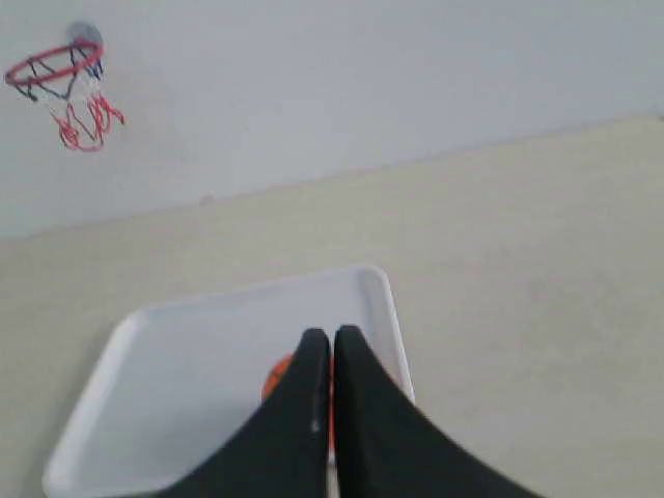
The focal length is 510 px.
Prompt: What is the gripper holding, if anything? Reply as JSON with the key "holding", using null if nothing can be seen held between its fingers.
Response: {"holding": null}

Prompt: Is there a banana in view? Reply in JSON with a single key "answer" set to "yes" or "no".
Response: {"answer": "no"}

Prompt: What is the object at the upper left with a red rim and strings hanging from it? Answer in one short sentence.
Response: It is a small basketball hoop with a net.

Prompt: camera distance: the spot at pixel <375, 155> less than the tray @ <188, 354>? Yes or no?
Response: no

